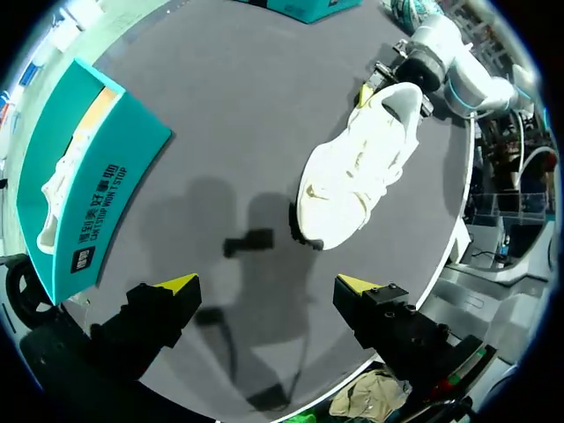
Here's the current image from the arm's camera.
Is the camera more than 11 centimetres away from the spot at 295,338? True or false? True.
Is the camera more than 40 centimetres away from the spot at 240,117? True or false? False.
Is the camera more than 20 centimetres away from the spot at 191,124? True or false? True.
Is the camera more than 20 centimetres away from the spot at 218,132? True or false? True.
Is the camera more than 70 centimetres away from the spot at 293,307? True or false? False.
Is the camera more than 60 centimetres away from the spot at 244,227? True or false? False.
